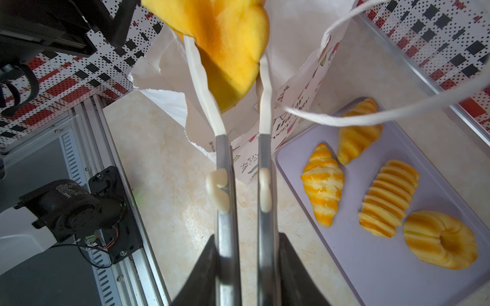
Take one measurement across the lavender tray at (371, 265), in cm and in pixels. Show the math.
True size ~ 27.3 cm
Opposite edges: (327, 249), (444, 178)
Apparent size = sqrt((444 - 327)**2 + (249 - 178)**2) = 137 px
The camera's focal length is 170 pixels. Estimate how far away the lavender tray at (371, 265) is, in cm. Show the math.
Depth = focal length * true size / apparent size = 170 * 27.3 / 137 = 33.9 cm
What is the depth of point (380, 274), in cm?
32.3
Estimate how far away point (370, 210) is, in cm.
32.9
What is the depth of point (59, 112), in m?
0.474
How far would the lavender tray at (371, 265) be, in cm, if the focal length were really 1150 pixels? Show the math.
Depth = focal length * true size / apparent size = 1150 * 27.3 / 137 = 229.2 cm
